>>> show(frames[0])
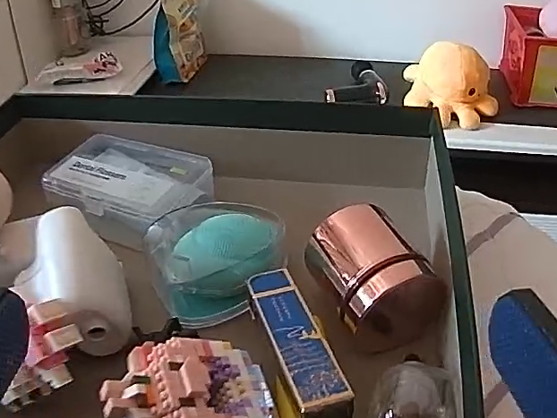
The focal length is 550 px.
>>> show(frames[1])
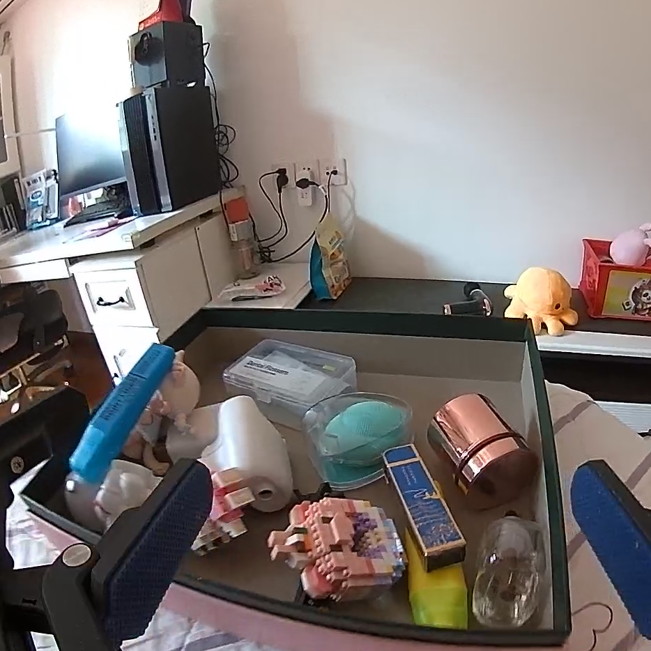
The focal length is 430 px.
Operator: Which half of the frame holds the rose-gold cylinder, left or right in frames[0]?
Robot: Right
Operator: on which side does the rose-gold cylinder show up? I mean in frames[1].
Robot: Right
